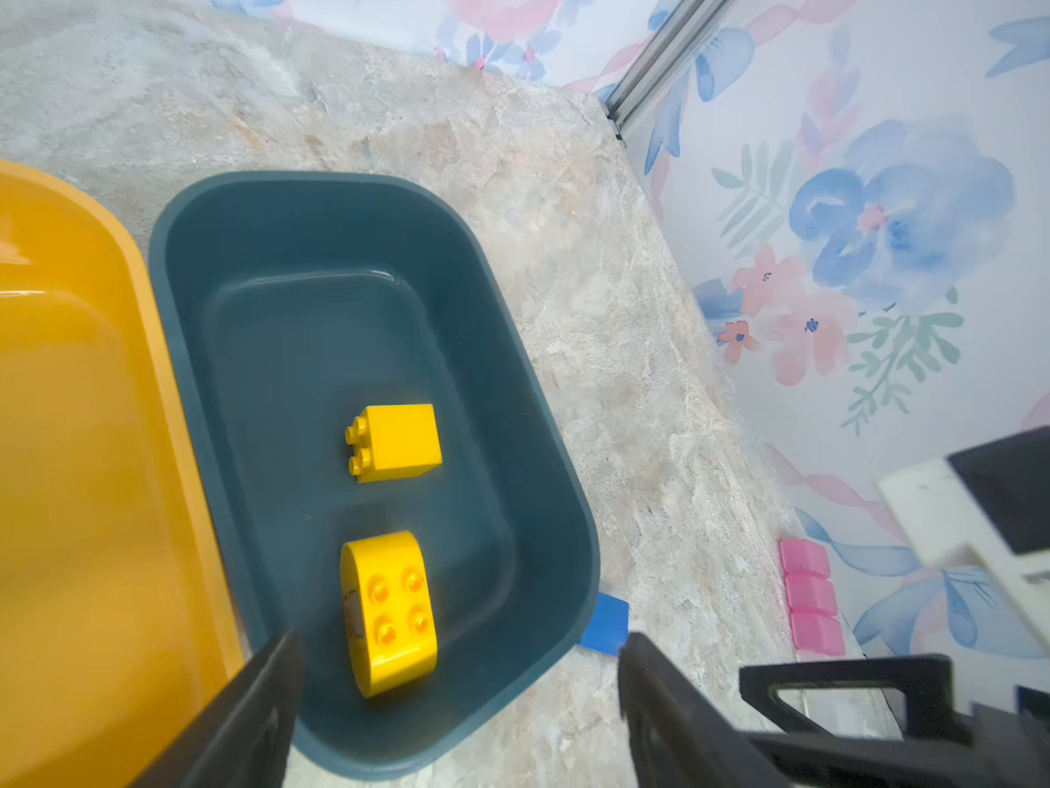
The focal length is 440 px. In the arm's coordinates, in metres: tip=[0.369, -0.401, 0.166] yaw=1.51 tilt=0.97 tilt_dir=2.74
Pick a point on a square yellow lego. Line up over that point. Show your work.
Square yellow lego: pixel (392, 433)
Spot straight below the gripper: (324, 638)
Error right in the picture ≈ 0.018 m
Error up in the picture ≈ 0.089 m
Picture right, in the arm's axes = (cos(yaw), sin(yaw)) = (cos(1.51), sin(1.51)) = (0.061, 0.998)
Picture up, in the arm's axes = (-sin(yaw), cos(yaw)) = (-0.998, 0.061)
Move = error right × picture right + error up × picture up = 0.018 × (0.061, 0.998) + 0.089 × (-0.998, 0.061) = (-0.088, 0.023) m
Goal = tip + move = (0.369, -0.401) + (-0.088, 0.023) = (0.281, -0.378) m
Length of the move = √((-0.088)² + 0.023²) = 0.091 m
Lined up before the move (within 0.02 m)? 0.091 ≥ 0.02, so no
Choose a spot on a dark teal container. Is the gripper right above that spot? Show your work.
Dark teal container: pixel (331, 305)
Spot straight below the gripper: (324, 638)
Error right in the picture ≈ -0.017 m
Error up in the picture ≈ 0.173 m
Picture right, in the arm's axes = (cos(yaw), sin(yaw)) = (cos(1.51), sin(1.51)) = (0.061, 0.998)
Picture up, in the arm's axes = (-sin(yaw), cos(yaw)) = (-0.998, 0.061)
Move = error right × picture right + error up × picture up = -0.017 × (0.061, 0.998) + 0.173 × (-0.998, 0.061) = (-0.174, -0.006) m
Goal = tip + move = (0.369, -0.401) + (-0.174, -0.006) = (0.195, -0.407) m
Length of the move = √((-0.174)² + (-0.006)²) = 0.174 m
Lined up (within 0.02 m)? 0.174 ≥ 0.02, so no
